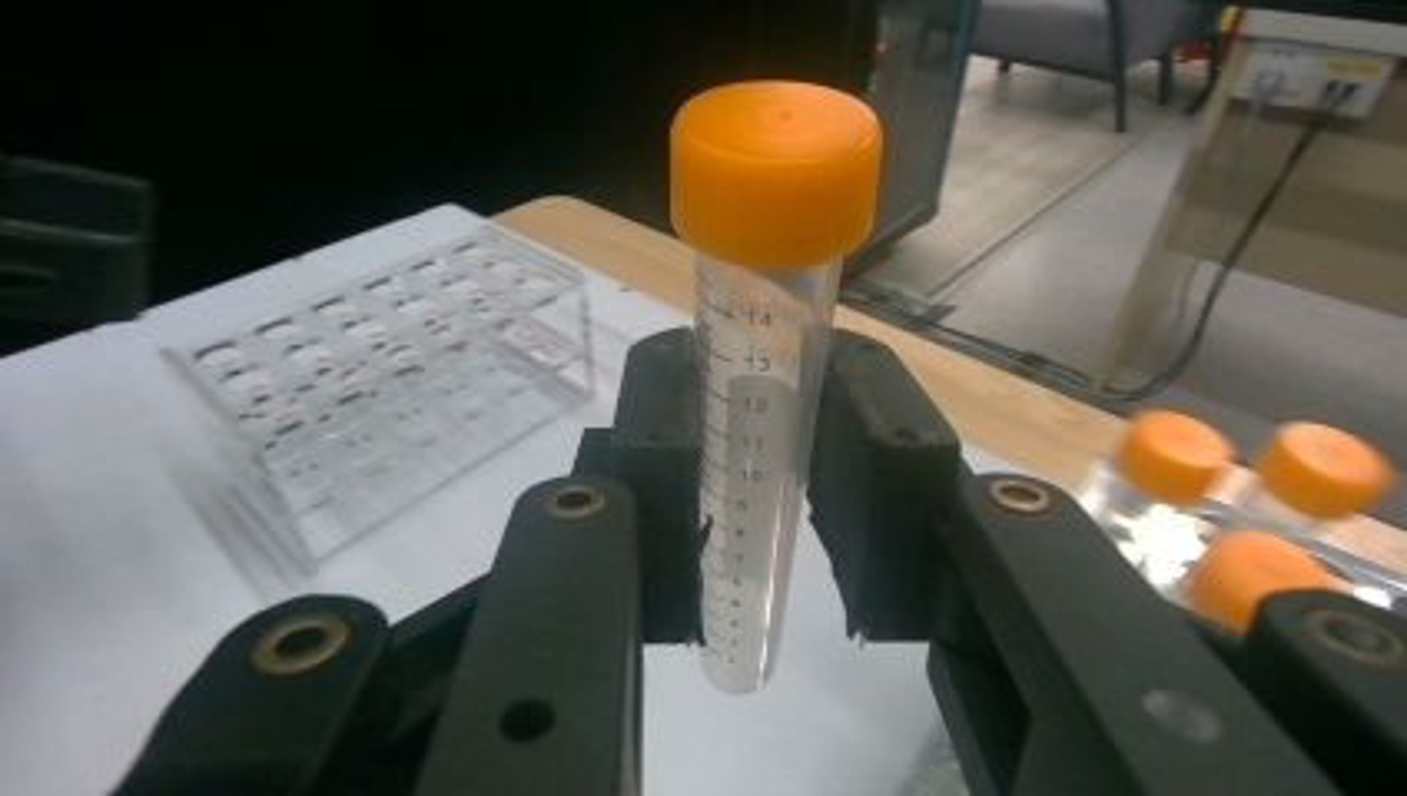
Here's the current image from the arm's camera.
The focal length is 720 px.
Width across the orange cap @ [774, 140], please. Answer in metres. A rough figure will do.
0.02 m
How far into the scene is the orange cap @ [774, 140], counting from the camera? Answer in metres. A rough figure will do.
0.06 m
